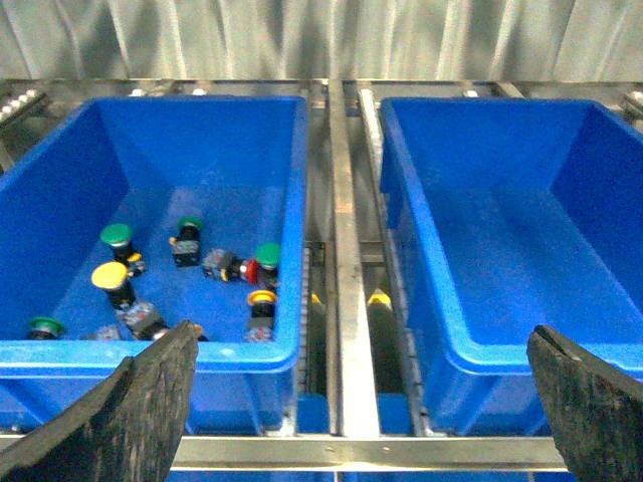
Checking: how far is the deep blue crate at [152, 353] from my camera right now in metres? Tell me briefly. Close to 0.083 metres.
How much left-right adjustment before the fingers are lined up with the deep blue crate at [152, 353] in metres? Tell me briefly. Probably 0.044 metres to the left.
